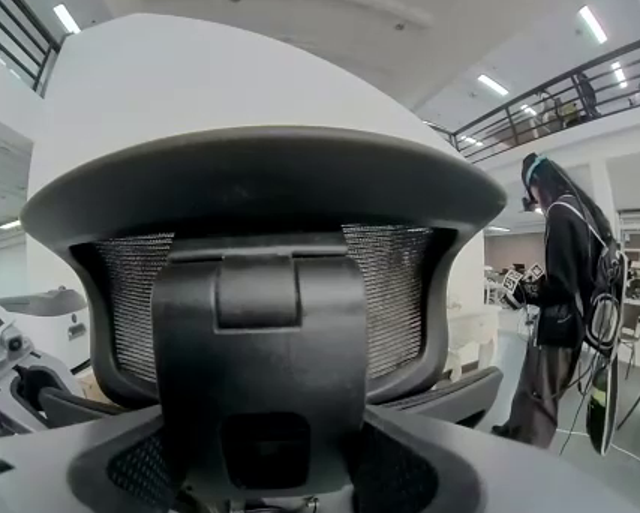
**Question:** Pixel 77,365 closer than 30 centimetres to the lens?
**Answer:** No

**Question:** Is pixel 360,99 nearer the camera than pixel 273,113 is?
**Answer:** No

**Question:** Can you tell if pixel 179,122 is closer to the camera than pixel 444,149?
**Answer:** Yes

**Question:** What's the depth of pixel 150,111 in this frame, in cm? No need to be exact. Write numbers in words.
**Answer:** One hundred twenty centimetres

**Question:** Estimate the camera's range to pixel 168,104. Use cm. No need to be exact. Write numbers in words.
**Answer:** One hundred twenty-four centimetres

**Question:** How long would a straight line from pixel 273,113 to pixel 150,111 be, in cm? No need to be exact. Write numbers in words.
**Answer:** Eighty-six centimetres

